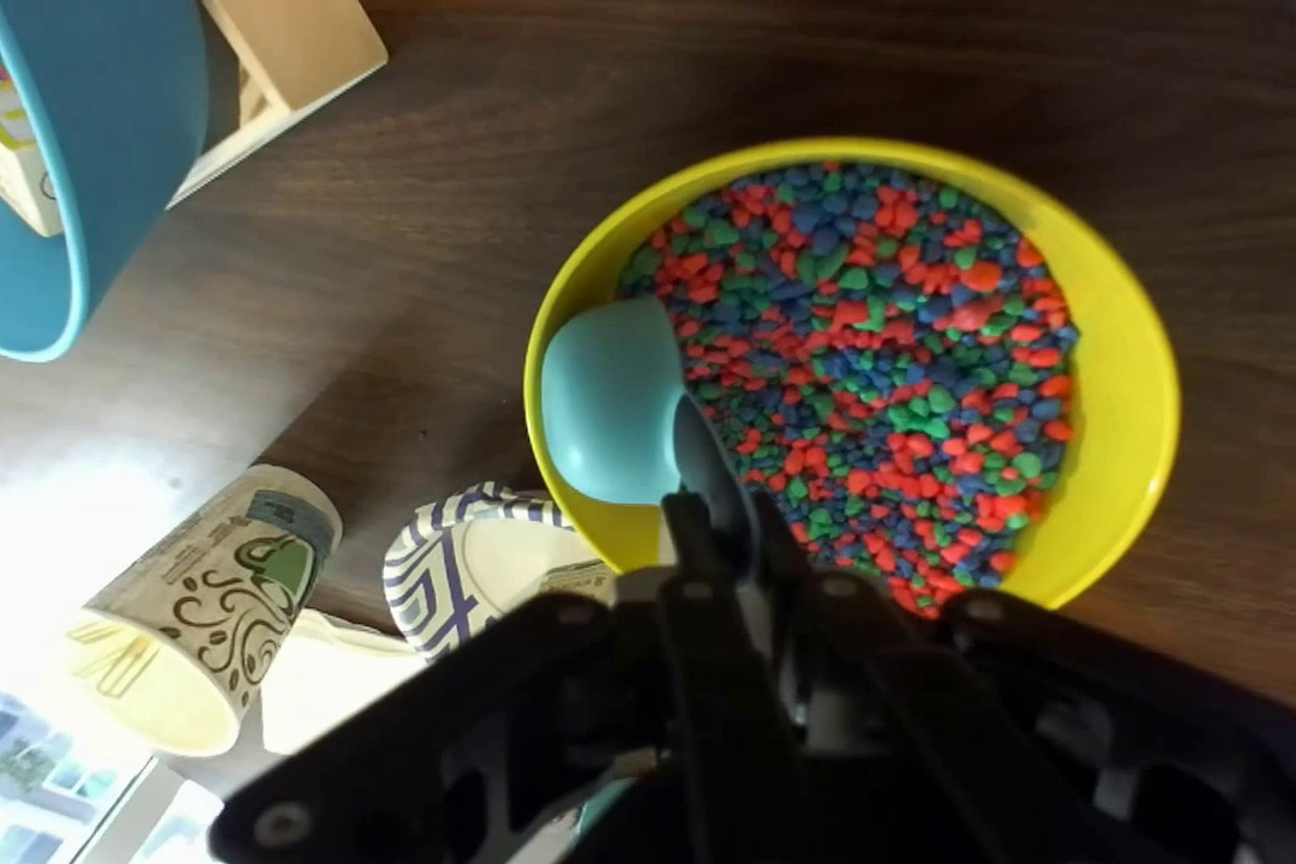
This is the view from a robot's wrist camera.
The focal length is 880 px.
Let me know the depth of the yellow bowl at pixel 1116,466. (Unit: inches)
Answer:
About 10.0 inches.
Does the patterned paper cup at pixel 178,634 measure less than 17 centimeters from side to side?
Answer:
Yes.
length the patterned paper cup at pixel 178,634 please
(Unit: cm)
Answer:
About 14.0 centimeters.
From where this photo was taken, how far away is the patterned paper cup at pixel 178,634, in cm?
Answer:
About 35.4 centimeters.
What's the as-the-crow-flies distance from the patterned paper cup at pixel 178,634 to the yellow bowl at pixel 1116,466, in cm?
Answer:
About 33.8 centimeters.
